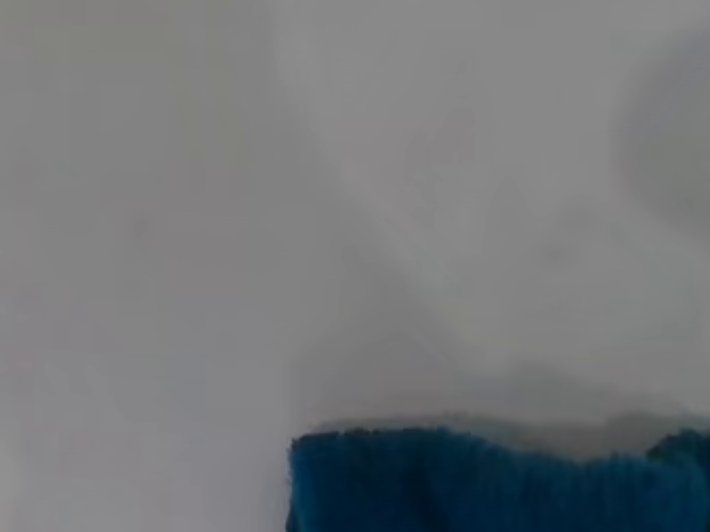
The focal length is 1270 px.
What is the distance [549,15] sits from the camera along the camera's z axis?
0.714ft

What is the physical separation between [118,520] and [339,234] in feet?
0.199

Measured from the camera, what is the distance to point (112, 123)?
219mm

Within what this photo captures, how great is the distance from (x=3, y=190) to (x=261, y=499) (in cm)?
6.9

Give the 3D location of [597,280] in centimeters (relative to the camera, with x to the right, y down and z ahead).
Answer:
(4.1, 0.2, 21.6)

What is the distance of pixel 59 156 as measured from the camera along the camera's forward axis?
8.60 inches

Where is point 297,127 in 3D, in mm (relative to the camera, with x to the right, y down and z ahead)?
(-10, -24, 218)

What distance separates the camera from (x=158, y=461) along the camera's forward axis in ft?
0.705

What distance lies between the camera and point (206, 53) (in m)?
0.219

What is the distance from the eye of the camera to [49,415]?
0.707 ft

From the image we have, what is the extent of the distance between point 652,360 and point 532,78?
0.170ft

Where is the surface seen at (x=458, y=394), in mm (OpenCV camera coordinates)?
(18, 22, 215)

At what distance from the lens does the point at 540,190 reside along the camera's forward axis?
0.217m

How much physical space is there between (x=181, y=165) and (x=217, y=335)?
30 millimetres

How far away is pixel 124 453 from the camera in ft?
0.705

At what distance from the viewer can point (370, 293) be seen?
8.51 inches

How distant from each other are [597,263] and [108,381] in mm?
85

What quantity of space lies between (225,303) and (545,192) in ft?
0.189
